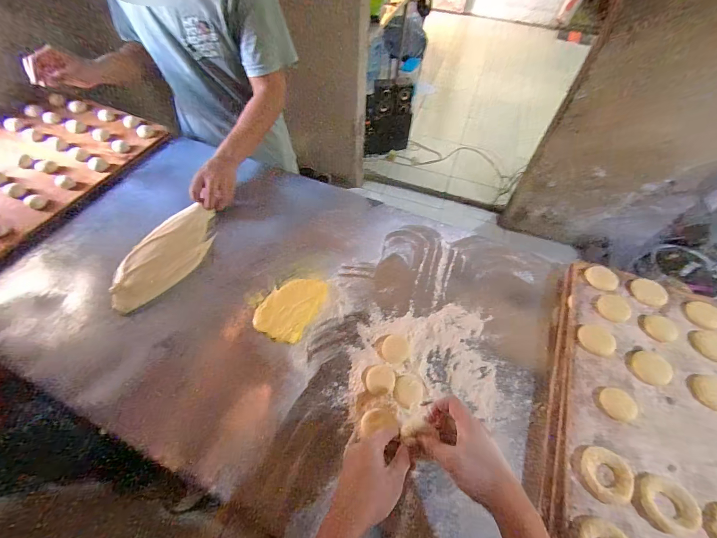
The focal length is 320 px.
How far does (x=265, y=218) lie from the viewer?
757mm

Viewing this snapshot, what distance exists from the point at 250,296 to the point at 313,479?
1.084ft

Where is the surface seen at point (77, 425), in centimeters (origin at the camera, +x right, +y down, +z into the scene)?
(-39.6, 22.0, 45.6)

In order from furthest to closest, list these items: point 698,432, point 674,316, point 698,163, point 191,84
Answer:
point 698,163 → point 191,84 → point 674,316 → point 698,432

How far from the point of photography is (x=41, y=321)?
0.570 metres

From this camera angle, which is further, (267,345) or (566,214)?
(566,214)

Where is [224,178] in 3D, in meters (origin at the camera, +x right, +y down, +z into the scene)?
(-0.305, -0.206, 0.737)

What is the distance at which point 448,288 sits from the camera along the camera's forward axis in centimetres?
65.9

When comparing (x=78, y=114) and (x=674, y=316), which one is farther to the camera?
(x=78, y=114)

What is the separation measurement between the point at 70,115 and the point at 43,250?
52.3 cm

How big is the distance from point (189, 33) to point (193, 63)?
8.4 centimetres

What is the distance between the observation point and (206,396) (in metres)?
0.530

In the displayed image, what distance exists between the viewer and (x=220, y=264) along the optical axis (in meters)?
0.668

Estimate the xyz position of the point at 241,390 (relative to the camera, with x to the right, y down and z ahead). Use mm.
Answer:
(-193, 200, 535)

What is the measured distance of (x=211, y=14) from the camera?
2.335 feet

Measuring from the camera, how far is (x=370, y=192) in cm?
205.7

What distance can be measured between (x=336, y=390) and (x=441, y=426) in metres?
0.182

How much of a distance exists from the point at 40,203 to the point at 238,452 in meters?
0.718

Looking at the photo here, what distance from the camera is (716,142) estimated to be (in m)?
1.238

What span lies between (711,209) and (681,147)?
0.897ft

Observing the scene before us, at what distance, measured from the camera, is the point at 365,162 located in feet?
7.322

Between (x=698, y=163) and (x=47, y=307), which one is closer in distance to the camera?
(x=47, y=307)

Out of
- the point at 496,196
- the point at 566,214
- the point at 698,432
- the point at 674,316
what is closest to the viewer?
the point at 698,432
